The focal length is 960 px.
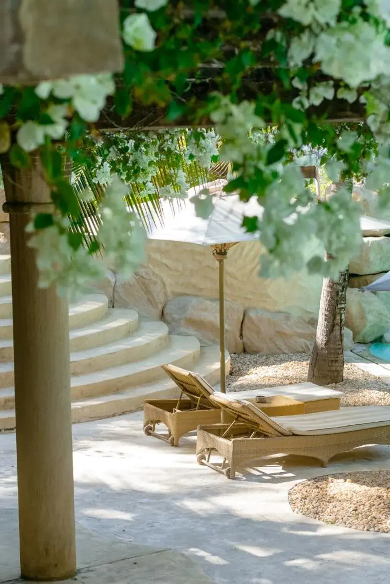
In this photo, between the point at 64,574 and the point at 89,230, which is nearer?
the point at 64,574

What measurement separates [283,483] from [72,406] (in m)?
3.27

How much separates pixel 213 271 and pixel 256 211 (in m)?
5.93

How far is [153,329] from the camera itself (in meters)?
14.2

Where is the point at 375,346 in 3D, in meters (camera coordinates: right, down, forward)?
(3.17, 0.96, 16.76)

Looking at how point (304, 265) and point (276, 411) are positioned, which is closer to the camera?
point (304, 265)

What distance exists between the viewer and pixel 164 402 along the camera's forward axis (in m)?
10.7

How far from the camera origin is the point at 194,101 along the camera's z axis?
2434 millimetres

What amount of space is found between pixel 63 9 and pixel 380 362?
13567mm

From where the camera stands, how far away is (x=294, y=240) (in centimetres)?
223

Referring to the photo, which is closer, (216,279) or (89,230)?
(89,230)

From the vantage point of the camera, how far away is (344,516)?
792 cm

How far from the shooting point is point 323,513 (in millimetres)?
8021

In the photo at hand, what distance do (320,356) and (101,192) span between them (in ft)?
21.3

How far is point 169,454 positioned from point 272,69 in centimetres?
762

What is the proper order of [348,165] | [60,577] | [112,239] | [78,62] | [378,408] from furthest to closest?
[378,408] > [60,577] > [348,165] > [112,239] > [78,62]

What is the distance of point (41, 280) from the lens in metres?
2.08

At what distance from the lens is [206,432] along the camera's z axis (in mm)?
9438

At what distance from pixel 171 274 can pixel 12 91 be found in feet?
45.7

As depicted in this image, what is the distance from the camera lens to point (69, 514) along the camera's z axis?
515 cm

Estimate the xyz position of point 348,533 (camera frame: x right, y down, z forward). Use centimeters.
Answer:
(121, 190, 756)

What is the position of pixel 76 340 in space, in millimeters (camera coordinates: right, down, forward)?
(-1526, 623, 12442)

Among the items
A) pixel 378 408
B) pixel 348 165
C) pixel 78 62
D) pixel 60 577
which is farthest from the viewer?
pixel 378 408
